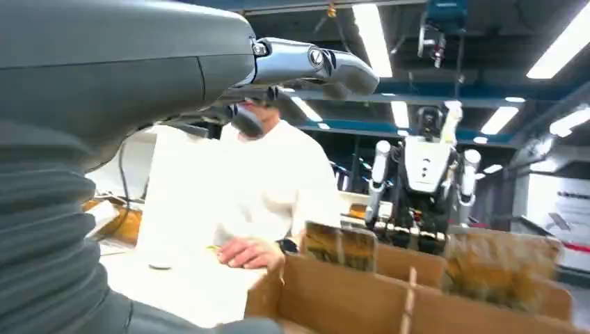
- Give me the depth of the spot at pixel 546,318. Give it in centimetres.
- Roughly 15.8 centimetres.
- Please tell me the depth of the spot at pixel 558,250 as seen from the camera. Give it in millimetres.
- Roughly 137 millimetres.
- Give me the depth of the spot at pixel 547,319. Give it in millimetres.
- Roughly 156 millimetres.
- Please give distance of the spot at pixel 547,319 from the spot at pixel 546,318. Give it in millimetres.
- Roughly 3 millimetres.
